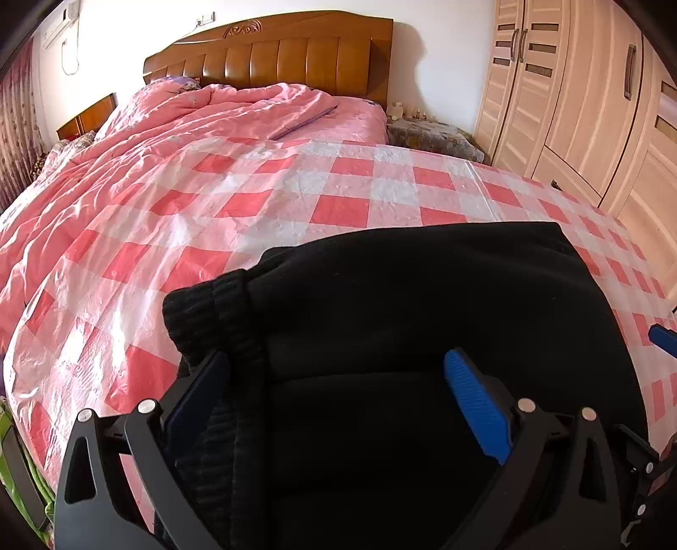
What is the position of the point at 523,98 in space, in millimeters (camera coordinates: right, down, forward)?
(824, -802, 725)

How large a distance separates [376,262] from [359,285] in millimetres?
13

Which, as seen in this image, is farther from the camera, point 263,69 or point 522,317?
point 263,69

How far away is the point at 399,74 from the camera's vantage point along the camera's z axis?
1153mm

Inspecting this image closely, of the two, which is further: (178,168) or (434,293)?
(178,168)

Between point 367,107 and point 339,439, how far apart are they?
4.163ft

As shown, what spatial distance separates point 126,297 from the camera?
18.1 cm

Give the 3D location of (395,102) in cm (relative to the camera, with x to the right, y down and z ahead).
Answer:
(34.7, -106.8, 128.8)

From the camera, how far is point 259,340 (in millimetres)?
99

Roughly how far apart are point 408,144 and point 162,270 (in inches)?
50.66

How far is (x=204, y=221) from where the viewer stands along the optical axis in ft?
0.825

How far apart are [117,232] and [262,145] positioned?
28.2cm

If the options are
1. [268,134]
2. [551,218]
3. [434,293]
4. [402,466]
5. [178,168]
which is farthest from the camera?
[268,134]

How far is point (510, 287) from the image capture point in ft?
0.393

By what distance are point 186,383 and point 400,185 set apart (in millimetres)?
299

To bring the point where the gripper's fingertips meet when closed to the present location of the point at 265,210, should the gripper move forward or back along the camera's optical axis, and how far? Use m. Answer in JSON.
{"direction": "forward", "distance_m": 0.130}

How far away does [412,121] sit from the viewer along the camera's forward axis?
4.090ft

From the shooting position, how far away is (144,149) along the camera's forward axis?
0.435 meters

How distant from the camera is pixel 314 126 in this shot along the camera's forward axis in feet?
2.557

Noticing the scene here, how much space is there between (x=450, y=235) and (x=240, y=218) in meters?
0.204

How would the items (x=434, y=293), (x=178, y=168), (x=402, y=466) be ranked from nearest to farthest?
(x=402, y=466), (x=434, y=293), (x=178, y=168)

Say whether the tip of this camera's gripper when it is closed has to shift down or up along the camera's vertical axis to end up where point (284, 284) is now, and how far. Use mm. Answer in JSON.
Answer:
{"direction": "up", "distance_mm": 33}

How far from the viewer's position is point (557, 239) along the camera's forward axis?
16.8 centimetres

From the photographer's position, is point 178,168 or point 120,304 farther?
point 178,168

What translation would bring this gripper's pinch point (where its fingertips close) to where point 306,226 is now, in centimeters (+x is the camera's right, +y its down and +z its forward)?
(-3.0, -8.5, 11.3)

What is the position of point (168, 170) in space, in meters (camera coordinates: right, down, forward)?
(-0.262, -0.168, 0.317)

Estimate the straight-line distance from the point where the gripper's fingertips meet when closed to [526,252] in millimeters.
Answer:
139
